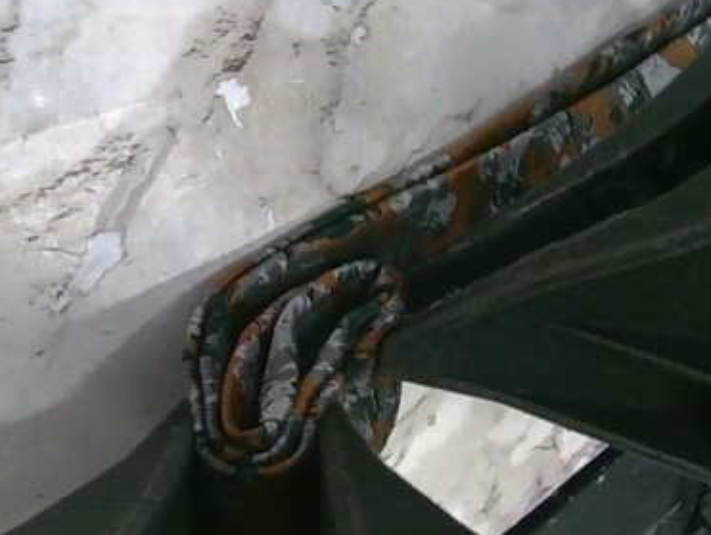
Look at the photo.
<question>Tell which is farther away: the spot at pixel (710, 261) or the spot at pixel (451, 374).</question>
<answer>The more distant is the spot at pixel (451, 374).</answer>
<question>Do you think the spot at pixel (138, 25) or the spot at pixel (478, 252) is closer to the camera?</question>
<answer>The spot at pixel (138, 25) is in front.</answer>
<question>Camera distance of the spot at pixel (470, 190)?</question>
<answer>19.0 cm.</answer>
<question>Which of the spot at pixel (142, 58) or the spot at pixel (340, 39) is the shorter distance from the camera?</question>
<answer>The spot at pixel (142, 58), I think.</answer>
